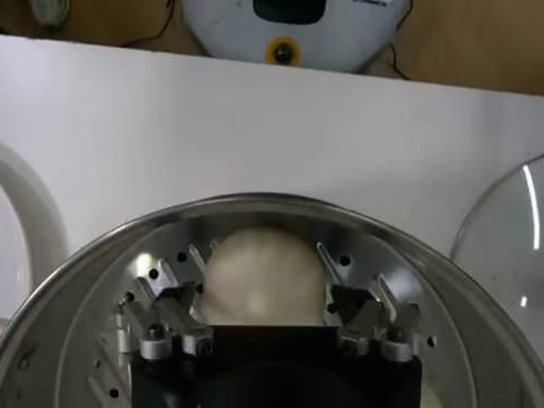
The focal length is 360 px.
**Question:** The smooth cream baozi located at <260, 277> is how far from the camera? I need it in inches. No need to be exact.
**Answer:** About 8in from the camera.

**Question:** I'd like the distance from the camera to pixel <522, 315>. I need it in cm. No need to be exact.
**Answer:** Pixel <522, 315> sits about 39cm away.

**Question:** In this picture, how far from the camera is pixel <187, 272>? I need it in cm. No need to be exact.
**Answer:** Its depth is about 24cm.

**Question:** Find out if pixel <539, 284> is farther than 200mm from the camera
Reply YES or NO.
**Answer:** YES

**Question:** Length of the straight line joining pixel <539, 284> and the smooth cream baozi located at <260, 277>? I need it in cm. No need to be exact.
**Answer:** The distance is about 34cm.

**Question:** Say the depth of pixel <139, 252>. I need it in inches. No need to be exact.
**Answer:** Close to 9in.

